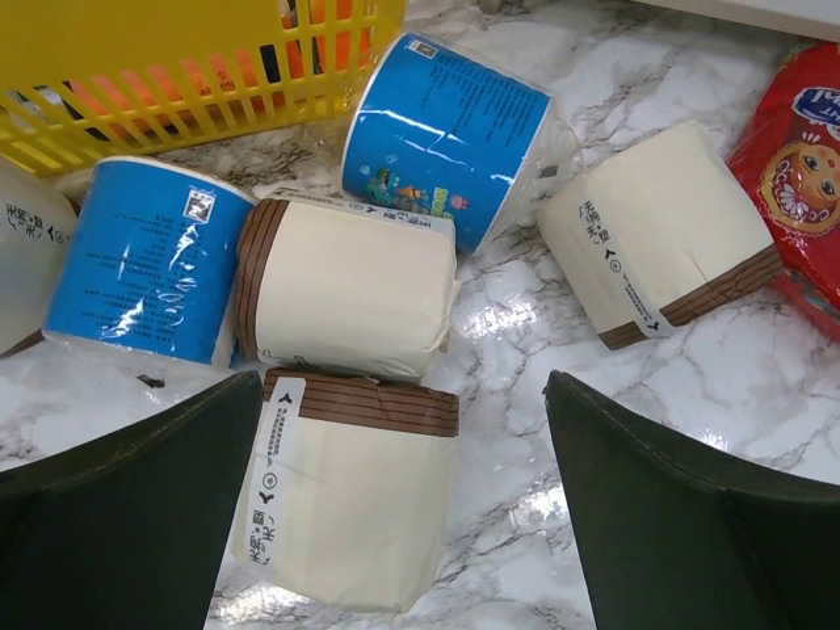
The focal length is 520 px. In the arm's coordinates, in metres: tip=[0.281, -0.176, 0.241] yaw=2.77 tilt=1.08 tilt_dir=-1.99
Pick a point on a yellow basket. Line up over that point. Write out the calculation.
Yellow basket: at (109, 78)
Spot straight below the gripper: (388, 404)
Error right in the image ≈ -0.156 m
Error up in the image ≈ 0.177 m
Image right, in the arm's axes = (cos(yaw), sin(yaw)) = (cos(2.77), sin(2.77)) = (-0.932, 0.363)
Image up, in the arm's axes = (-sin(yaw), cos(yaw)) = (-0.363, -0.932)
Move = error right × image right + error up × image up = -0.156 × (-0.932, 0.363) + 0.177 × (-0.363, -0.932) = (0.081, -0.222) m
New position = tip + move = (0.281, -0.176) + (0.081, -0.222) = (0.362, -0.398) m
Length of the move = √(0.081² + (-0.222)²) = 0.236 m
Lined up before the move (within 0.02 m)? 0.236 ≥ 0.02, so no
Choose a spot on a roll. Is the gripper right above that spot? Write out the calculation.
Roll: at (348, 285)
Spot straight below the gripper: (388, 404)
Error right in the image ≈ -0.021 m
Error up in the image ≈ 0.060 m
Image right, in the arm's axes = (cos(yaw), sin(yaw)) = (cos(2.77), sin(2.77)) = (-0.932, 0.363)
Image up, in the arm's axes = (-sin(yaw), cos(yaw)) = (-0.363, -0.932)
Move = error right × image right + error up × image up = -0.021 × (-0.932, 0.363) + 0.060 × (-0.363, -0.932) = (-0.002, -0.064) m
New position = tip + move = (0.281, -0.176) + (-0.002, -0.064) = (0.279, -0.240) m
Length of the move = √((-0.002)² + (-0.064)²) = 0.064 m
Lined up (within 0.02 m)? 0.064 ≥ 0.02, so no
